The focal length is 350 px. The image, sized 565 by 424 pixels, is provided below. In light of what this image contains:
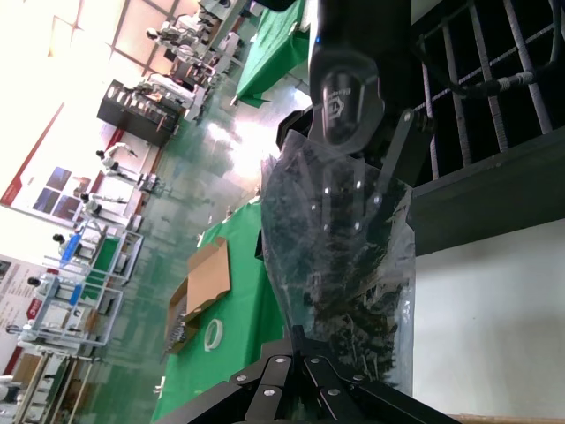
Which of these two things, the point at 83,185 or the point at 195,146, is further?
the point at 83,185

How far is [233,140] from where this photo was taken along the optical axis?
13.973ft

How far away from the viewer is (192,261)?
1304mm

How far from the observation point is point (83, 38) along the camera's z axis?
6.491m

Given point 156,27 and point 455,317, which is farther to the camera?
point 156,27

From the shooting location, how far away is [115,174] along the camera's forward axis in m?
7.059

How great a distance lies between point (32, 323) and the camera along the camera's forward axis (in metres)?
5.558

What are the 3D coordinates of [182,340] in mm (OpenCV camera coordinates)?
(-334, 444, 1176)

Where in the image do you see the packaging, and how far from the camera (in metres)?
(349,266), 0.158 metres

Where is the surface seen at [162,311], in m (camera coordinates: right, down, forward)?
(-1.412, 1.215, 4.152)

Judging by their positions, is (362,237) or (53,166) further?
(53,166)

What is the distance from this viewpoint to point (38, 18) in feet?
20.610

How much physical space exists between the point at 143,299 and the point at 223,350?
180.57 inches

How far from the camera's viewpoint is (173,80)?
20.804ft

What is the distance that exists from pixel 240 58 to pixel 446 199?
5102 mm

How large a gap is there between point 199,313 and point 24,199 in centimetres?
705.3

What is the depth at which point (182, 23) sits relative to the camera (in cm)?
501.2

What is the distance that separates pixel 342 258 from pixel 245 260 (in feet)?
3.090
